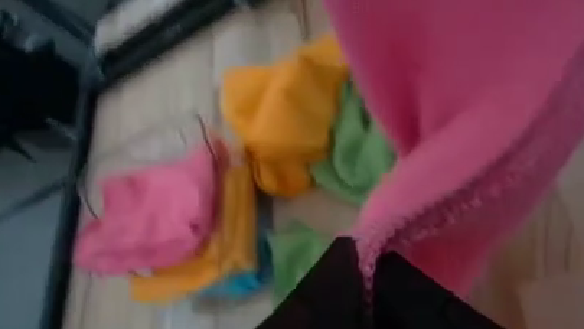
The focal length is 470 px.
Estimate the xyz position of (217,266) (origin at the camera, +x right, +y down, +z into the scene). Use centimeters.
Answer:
(-6.3, 8.7, 39.9)

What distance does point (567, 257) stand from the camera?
0.293 meters

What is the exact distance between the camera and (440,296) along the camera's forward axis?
7.3 cm

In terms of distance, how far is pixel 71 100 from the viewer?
8.226 ft

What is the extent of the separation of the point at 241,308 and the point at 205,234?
91mm

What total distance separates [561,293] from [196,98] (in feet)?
1.534

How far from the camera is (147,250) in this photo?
0.411m

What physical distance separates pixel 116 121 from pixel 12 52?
2035mm

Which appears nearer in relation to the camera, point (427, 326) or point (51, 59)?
point (427, 326)

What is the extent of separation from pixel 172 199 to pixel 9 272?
7.934 feet

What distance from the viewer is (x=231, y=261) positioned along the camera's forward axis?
1.288 ft

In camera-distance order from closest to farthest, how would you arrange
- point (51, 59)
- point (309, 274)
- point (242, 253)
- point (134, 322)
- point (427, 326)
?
point (427, 326)
point (309, 274)
point (242, 253)
point (134, 322)
point (51, 59)

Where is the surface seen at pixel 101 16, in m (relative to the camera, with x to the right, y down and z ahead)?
(-1.144, -0.890, 2.922)

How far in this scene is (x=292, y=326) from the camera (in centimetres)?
6.4

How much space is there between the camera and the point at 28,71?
7.829ft

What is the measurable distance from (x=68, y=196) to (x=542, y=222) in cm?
60.2

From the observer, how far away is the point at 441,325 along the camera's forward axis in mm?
63

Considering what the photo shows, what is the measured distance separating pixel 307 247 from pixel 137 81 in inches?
17.78

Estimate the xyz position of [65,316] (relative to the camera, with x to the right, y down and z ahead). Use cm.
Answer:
(-28.1, 19.0, 59.0)

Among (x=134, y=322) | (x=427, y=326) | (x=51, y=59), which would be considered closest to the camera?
(x=427, y=326)

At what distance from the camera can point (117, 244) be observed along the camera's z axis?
1.386ft

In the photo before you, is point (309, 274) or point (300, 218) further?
point (300, 218)

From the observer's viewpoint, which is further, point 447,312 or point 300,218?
point 300,218
